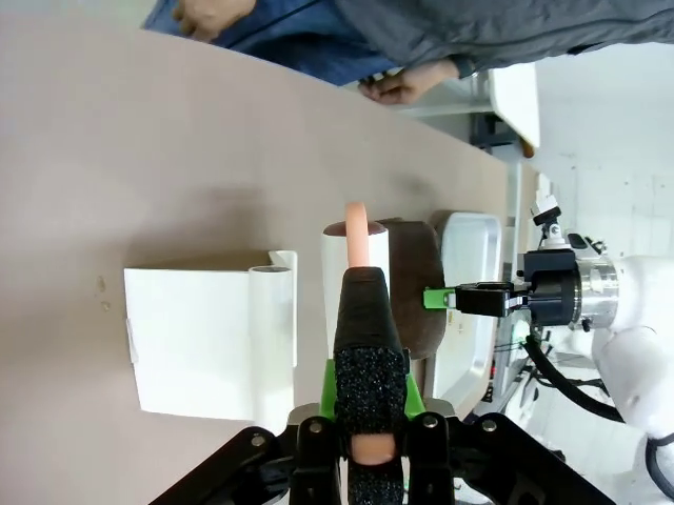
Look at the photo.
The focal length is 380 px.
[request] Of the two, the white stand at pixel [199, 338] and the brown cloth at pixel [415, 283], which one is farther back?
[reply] Of the white stand at pixel [199, 338] and the brown cloth at pixel [415, 283], the more remote from the camera is the brown cloth.
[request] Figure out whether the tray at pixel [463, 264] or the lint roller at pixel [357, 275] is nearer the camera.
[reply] Out of the lint roller at pixel [357, 275] and the tray at pixel [463, 264], closest to the camera is the lint roller.
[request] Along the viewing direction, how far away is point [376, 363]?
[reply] The camera depth at point [376, 363] is 10.9 cm.
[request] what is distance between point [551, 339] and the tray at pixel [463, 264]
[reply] The actual distance between point [551, 339] and the tray at pixel [463, 264] is close to 143.6 cm.
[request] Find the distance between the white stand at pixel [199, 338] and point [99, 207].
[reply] The distance separating the white stand at pixel [199, 338] and point [99, 207] is roughly 10.4 cm.
